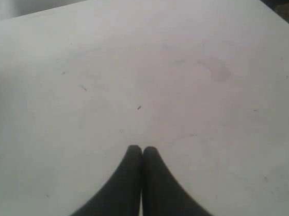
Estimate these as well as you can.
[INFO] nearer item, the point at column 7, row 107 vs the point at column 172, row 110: The point at column 172, row 110
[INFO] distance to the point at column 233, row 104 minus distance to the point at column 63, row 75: -11cm
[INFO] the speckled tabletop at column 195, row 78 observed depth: 36cm
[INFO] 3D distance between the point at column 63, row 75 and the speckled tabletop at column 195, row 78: 22cm
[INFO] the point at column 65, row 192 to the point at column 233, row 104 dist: 22cm
